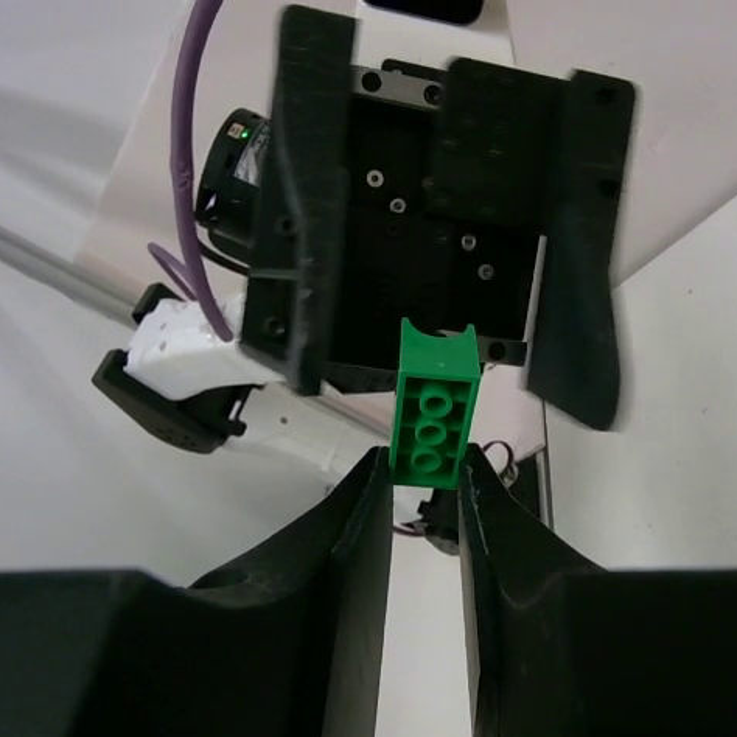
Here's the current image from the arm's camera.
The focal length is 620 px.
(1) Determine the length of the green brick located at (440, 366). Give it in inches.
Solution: approx. 1.3 inches
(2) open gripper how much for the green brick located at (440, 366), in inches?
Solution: approx. 0.6 inches
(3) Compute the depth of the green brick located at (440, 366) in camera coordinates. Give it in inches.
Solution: approx. 4.9 inches
